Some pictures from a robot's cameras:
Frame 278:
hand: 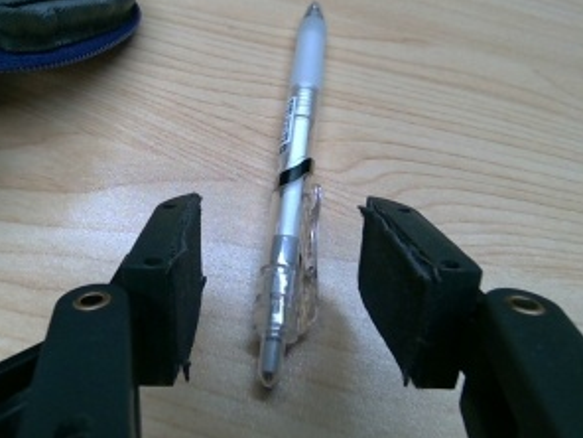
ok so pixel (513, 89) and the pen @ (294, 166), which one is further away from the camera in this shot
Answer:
pixel (513, 89)
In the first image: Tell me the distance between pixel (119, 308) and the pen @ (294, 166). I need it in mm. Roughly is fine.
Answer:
79
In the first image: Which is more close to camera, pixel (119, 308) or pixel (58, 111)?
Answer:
pixel (119, 308)
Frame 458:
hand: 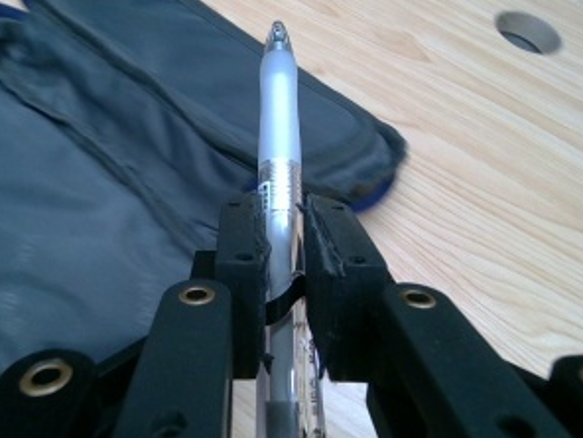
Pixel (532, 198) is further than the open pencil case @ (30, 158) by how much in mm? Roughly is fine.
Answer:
64
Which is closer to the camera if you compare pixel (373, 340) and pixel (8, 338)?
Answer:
pixel (373, 340)
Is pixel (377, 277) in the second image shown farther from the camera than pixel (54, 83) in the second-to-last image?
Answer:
nope
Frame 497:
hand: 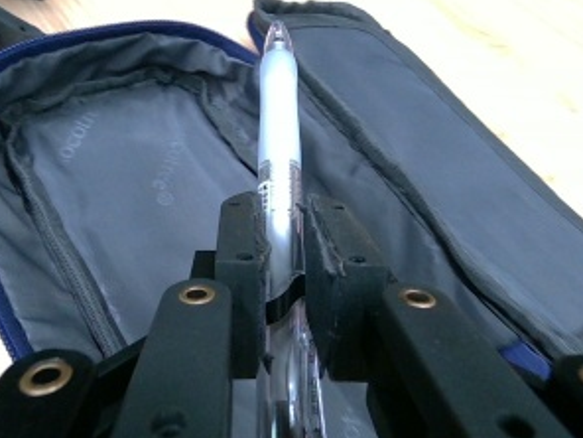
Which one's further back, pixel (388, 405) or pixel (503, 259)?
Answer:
pixel (503, 259)
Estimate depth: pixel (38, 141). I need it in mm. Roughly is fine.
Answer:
167
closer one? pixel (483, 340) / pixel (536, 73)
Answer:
pixel (483, 340)
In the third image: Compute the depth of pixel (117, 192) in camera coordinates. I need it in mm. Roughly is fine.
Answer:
169
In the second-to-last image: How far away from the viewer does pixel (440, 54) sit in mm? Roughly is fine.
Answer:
296
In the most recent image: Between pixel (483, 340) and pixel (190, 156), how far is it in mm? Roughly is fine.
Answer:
149
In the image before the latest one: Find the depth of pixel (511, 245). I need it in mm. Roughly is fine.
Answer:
225
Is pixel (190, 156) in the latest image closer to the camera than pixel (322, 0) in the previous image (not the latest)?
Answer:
yep
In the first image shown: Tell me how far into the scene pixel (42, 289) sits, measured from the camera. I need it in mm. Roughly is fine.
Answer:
109
